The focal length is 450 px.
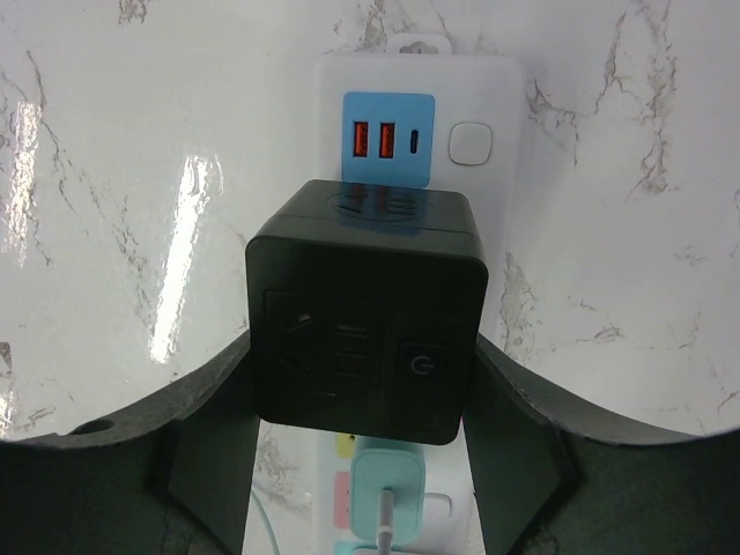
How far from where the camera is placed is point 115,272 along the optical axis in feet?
0.738

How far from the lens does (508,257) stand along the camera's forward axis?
0.210 meters

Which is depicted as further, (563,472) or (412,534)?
(412,534)

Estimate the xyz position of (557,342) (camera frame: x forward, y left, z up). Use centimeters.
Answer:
(22.0, -9.3, -3.1)

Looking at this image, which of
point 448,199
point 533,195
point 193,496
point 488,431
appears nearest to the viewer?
point 193,496

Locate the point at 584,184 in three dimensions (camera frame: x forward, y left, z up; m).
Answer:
(0.199, -0.096, 0.042)

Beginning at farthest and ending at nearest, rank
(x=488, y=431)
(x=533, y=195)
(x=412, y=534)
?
1. (x=533, y=195)
2. (x=412, y=534)
3. (x=488, y=431)

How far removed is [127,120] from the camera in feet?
0.669

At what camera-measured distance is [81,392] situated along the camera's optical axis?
246mm

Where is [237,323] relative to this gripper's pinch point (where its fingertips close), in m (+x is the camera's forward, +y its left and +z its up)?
(0.079, 0.064, -0.002)

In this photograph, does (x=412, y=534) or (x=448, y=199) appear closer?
(x=448, y=199)

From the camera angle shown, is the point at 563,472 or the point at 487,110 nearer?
the point at 563,472

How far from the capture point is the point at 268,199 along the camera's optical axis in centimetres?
21.0

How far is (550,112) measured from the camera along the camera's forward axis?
0.627 ft

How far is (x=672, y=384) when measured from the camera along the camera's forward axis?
22.2cm

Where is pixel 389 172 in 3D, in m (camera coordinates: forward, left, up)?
(0.174, -0.008, 0.041)

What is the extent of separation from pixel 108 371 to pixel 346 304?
0.193 metres

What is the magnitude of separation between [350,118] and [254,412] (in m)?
0.109

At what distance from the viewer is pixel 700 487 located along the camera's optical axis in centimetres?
4.4

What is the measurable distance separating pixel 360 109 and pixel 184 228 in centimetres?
10.5

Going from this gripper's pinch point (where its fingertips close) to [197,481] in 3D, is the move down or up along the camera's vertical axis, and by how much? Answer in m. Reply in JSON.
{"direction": "down", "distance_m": 0.018}

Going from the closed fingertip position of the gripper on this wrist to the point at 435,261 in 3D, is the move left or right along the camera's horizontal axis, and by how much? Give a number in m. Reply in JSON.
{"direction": "right", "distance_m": 0.017}

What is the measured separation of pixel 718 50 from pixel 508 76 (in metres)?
0.092

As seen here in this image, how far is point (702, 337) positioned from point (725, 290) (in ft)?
0.079

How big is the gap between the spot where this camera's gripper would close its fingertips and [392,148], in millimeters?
74

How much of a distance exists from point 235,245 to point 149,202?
0.045 meters

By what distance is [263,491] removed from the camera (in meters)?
0.256
